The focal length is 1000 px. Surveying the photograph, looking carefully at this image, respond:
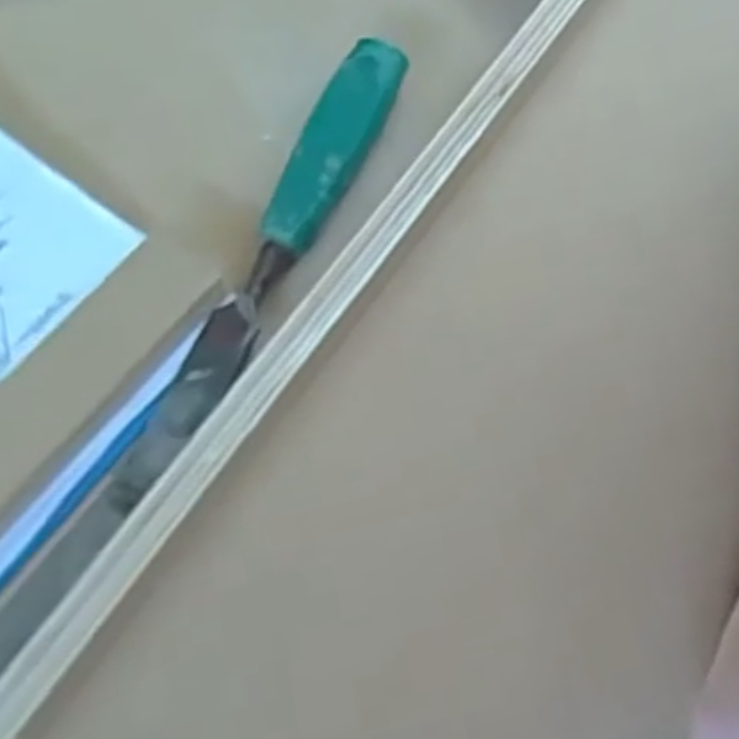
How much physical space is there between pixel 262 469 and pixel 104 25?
0.252 metres

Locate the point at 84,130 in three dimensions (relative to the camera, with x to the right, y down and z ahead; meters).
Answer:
(-0.133, -0.116, 0.498)

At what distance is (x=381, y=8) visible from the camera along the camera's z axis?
1.675ft

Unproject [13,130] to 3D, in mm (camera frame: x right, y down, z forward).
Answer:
(-165, -115, 498)

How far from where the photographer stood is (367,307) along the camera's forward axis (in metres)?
0.419

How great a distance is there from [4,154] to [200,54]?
100mm

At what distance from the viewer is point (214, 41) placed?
503mm

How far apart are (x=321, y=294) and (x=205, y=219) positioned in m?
0.090

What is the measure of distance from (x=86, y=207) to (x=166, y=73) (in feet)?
0.257

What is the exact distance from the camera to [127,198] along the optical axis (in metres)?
0.482

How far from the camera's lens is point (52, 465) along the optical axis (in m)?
0.432

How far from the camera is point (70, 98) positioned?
0.505 metres

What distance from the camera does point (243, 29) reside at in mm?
507

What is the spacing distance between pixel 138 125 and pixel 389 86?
0.122 meters

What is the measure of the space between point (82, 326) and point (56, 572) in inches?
3.85

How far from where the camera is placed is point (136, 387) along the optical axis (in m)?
0.441

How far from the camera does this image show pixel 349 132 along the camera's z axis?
45.6 cm

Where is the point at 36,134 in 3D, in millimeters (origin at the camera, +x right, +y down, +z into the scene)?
(-155, -113, 499)
